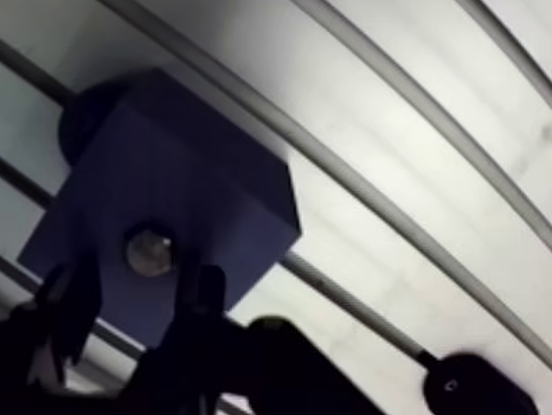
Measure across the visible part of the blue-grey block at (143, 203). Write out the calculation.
Actual size ≈ 7.4 cm
Opposite edges: (78, 157), (254, 283)
Size in pixels = √((254 − 78)² + (283 − 157)²) = 216 px
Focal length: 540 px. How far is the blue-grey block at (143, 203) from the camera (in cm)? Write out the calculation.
Depth = focal length × actual size ÷ size in pixels = 540 × 7.4 ÷ 216 = 18.5 cm
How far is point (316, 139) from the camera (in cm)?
23.8
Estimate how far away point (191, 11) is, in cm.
21.3
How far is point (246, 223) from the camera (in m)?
0.18
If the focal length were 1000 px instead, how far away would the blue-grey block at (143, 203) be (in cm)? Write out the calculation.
Depth = focal length × actual size ÷ size in pixels = 1000 × 7.4 ÷ 216 = 34.3 cm
